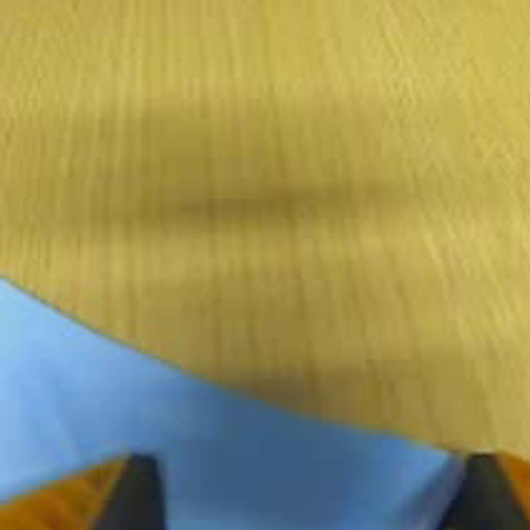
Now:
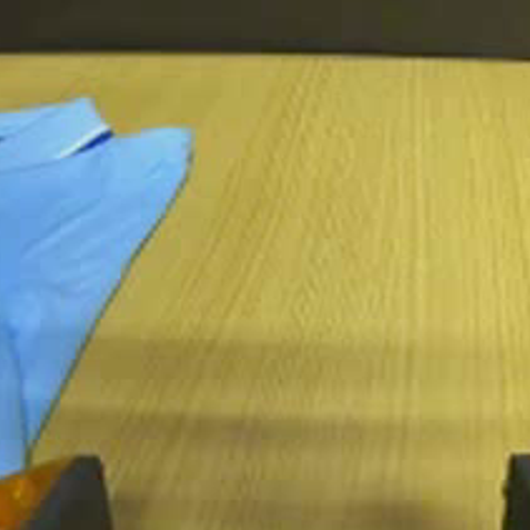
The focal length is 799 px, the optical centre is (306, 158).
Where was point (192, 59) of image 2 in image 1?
out of view
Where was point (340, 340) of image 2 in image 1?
out of view
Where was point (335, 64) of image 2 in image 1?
out of view
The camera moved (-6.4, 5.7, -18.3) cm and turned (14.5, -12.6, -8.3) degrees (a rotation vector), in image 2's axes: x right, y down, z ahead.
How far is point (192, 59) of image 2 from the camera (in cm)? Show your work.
Match in image 1: out of view, so can't triangulate
Depth ≈ 54.5 cm
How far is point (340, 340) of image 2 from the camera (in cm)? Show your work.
Match in image 1: out of view, so can't triangulate
Depth ≈ 29.7 cm
